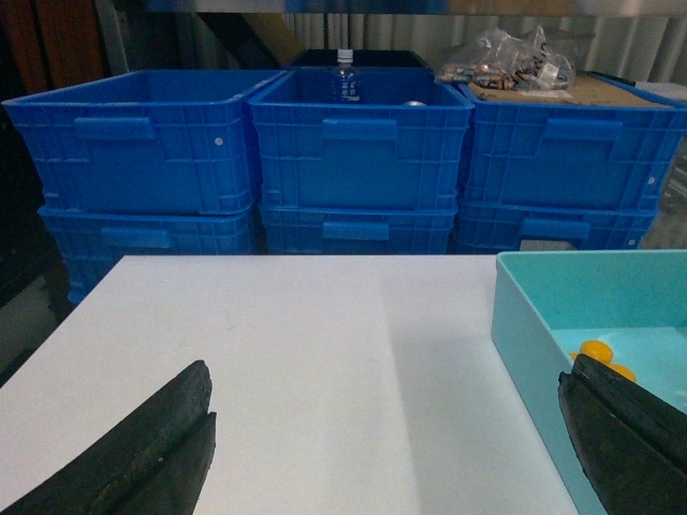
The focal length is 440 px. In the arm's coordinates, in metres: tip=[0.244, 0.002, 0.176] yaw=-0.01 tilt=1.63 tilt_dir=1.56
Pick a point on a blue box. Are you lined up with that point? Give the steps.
Blue box: pixel (526, 323)
Where the gripper would land if it went straight down: below the image
Gap right in the image ≈ 0.141 m
Gap up in the image ≈ 0.236 m
Image right, in the arm's axes = (cos(yaw), sin(yaw)) = (cos(-0.01), sin(-0.01)) = (1.000, -0.010)
Image up, in the arm's axes = (-sin(yaw), cos(yaw)) = (0.010, 1.000)
Move = gap right × image right + gap up × image up = 0.141 × (1.000, -0.010) + 0.236 × (0.010, 1.000) = (0.143, 0.235) m
Goal = tip + move = (0.244, 0.002) + (0.143, 0.235) = (0.387, 0.237) m
Distance to move = √(0.143² + 0.235²) = 0.275 m
Lined up (within 0.02 m)? 0.275 ≥ 0.02, so no
